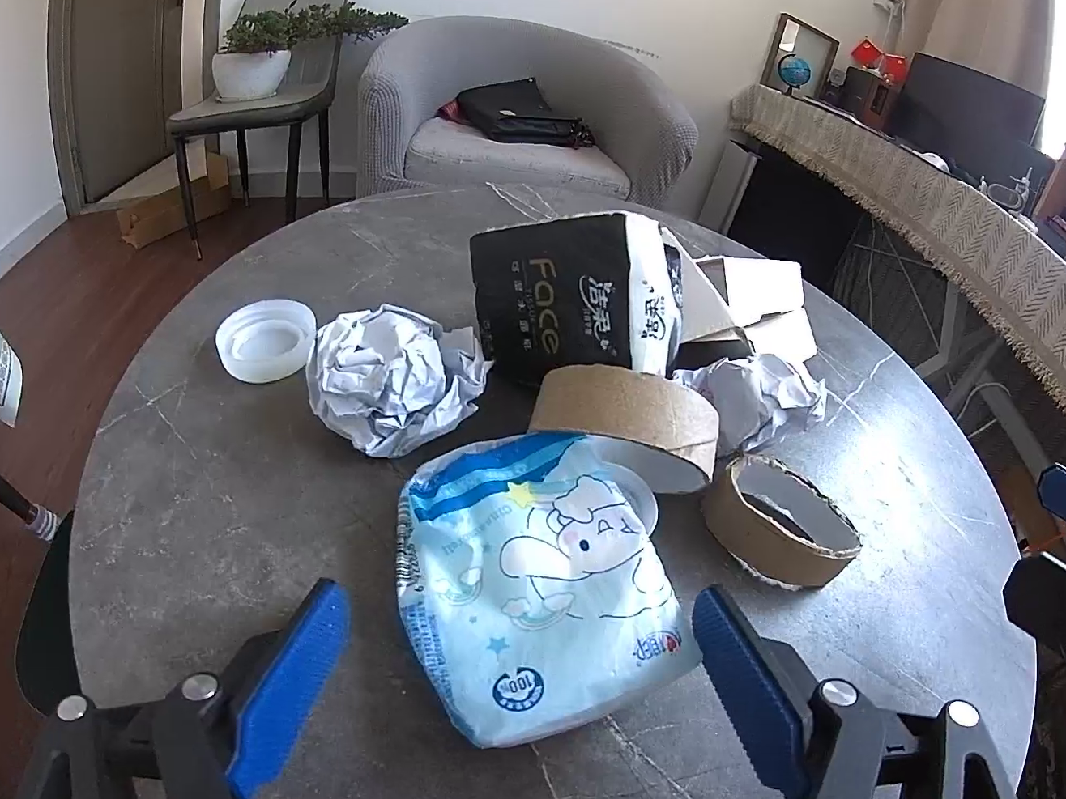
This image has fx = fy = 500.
**I'm about to grab the light blue tissue pack. How wide is it (metres)? Leave out the unit.**
0.063

**Please compute the straight-line distance between the grey armchair near (428, 61) and the light blue tissue pack near (541, 616). [metres] Leave out the unit.**
1.266

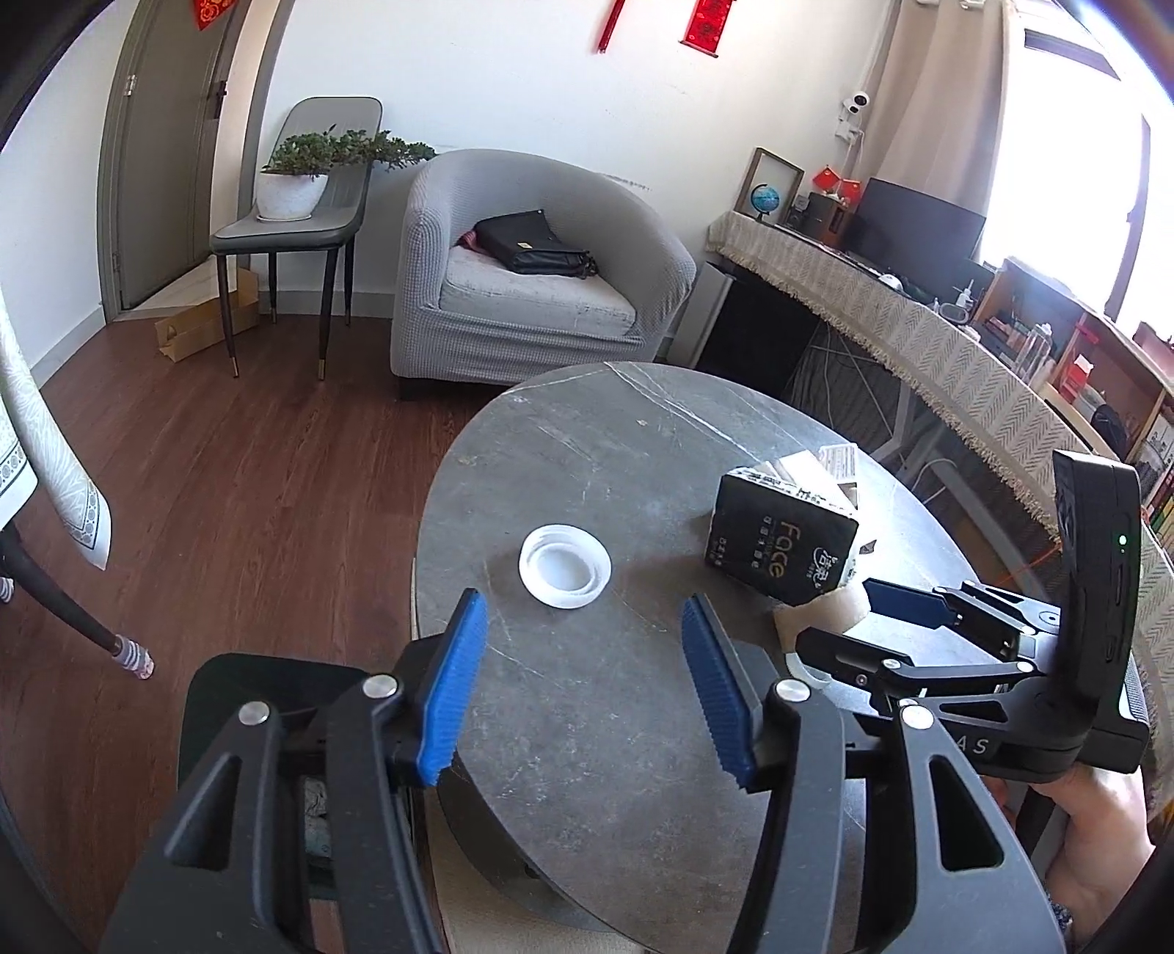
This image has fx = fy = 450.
**I'm about to grab the white lid. How wide is it (metres)? Leave out the unit.**
0.041

**Please compute the straight-line distance between the potted plant near (295, 177) and the grey armchair near (470, 319). [metres] Leave out the unit.**
0.670

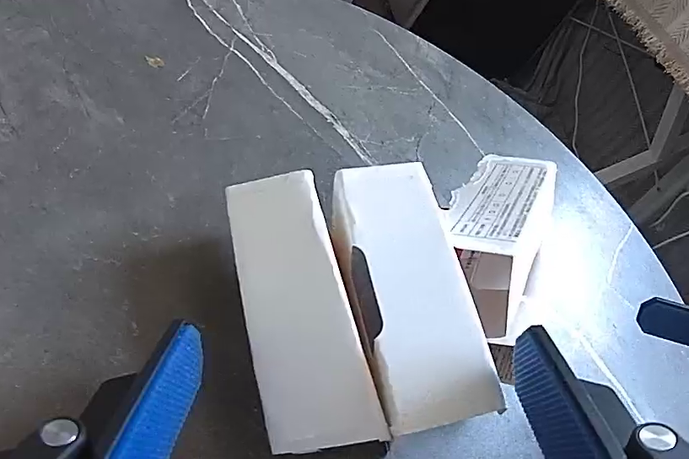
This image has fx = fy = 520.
**I'm about to grab the torn white box near (310, 368). How wide is it (metres)? Leave out the unit.**
0.026

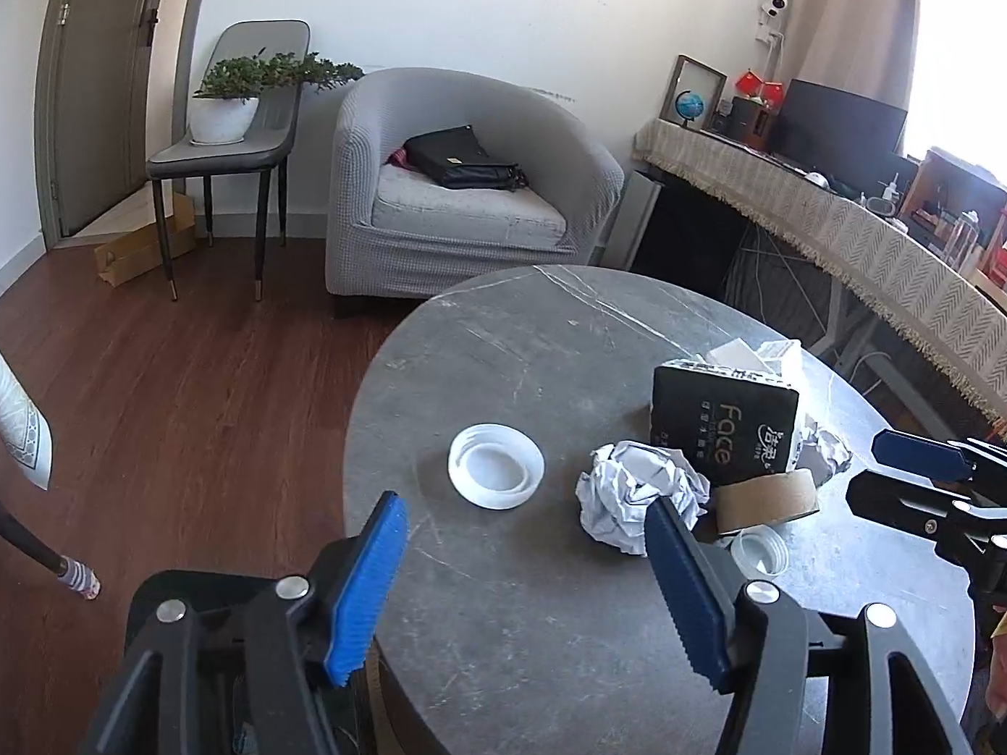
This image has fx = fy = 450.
**I'm about to grab the white plastic lid near (493, 464). How wide is it (metres)? Leave out the unit.**
0.042

